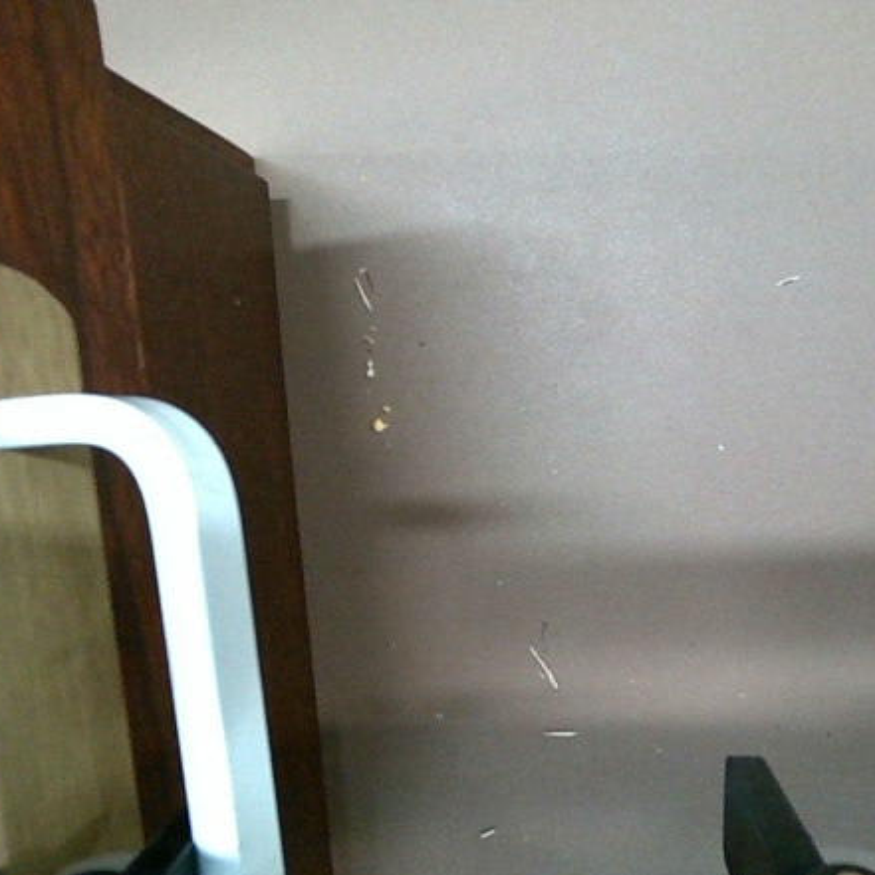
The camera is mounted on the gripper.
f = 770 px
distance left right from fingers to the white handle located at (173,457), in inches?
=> 1.7 inches left
